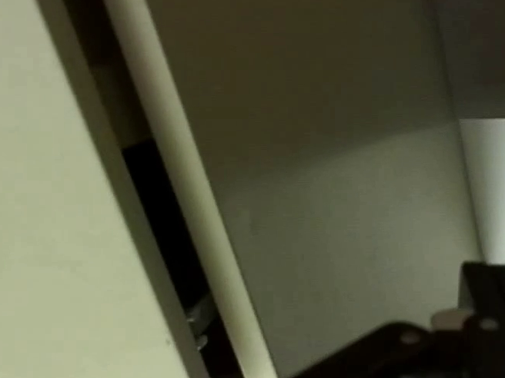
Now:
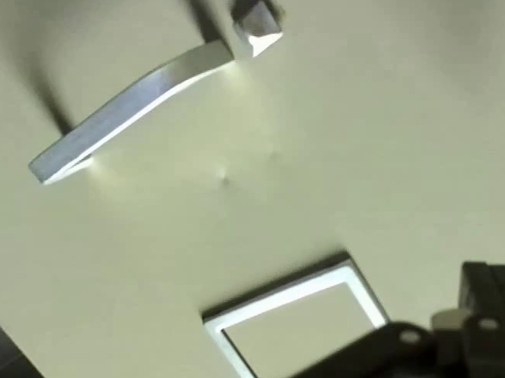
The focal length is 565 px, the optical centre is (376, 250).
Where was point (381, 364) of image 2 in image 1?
on the gripper
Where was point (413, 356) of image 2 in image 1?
on the gripper
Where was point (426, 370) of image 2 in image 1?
on the gripper
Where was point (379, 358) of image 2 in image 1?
on the gripper
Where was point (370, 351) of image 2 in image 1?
on the gripper
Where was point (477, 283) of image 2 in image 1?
on the gripper
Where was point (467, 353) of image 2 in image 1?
on the gripper
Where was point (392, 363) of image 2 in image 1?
on the gripper
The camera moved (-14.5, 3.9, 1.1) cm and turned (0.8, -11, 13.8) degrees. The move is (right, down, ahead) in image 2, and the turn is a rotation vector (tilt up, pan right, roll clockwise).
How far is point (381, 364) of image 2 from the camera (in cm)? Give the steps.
Match in image 1: it moves with the camera, so can't triangulate
Depth ≈ 11.0 cm
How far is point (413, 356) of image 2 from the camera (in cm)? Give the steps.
Match in image 1: it moves with the camera, so can't triangulate
Depth ≈ 11.4 cm
